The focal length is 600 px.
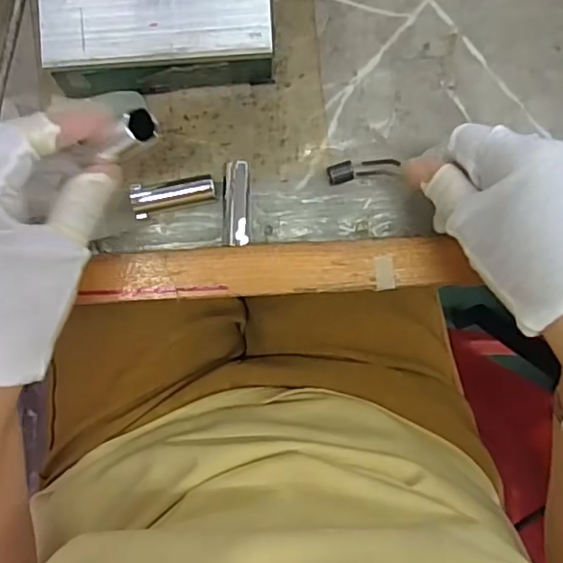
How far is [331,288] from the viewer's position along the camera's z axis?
34.0 cm

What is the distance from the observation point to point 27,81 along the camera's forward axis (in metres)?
0.345

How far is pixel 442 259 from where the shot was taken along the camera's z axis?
0.346 metres

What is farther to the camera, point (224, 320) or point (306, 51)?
point (224, 320)

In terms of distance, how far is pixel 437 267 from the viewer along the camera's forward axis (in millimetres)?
346

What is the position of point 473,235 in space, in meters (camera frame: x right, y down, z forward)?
(0.089, -0.022, 0.295)

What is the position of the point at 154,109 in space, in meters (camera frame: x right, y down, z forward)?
(-0.078, -0.103, 0.350)

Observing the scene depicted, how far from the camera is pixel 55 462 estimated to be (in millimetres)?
425

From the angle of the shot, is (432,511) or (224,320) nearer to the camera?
(432,511)

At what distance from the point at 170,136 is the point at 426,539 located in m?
0.252

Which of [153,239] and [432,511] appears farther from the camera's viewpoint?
[153,239]

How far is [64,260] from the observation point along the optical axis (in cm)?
26.0

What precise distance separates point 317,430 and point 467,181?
0.577ft

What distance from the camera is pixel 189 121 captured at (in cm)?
35.4

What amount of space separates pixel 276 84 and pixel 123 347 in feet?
0.676

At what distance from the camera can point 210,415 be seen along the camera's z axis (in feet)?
1.318

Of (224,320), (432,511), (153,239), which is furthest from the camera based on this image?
(224,320)

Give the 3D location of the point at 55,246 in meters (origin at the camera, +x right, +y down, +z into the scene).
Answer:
(-0.102, -0.016, 0.256)

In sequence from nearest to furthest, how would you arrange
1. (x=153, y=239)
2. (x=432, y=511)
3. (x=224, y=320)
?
(x=432, y=511), (x=153, y=239), (x=224, y=320)

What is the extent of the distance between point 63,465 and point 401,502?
24.1 cm

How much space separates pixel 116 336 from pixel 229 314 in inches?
3.73

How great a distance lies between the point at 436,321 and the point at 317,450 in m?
0.170

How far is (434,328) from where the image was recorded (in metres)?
0.470
